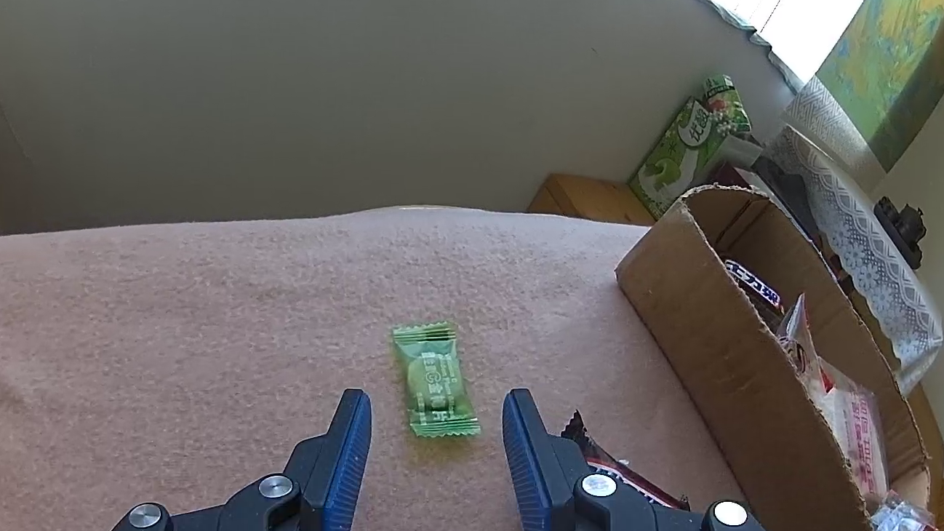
Prompt: Would the cardboard box at pixel x=782, y=454 sit on the left once the photo is rotated through 180 degrees?
Response: Yes

Prompt: Gust hitting the cardboard box at pixel x=782, y=454 on its outward-facing side: would it move right or left in the photo?
Response: Left

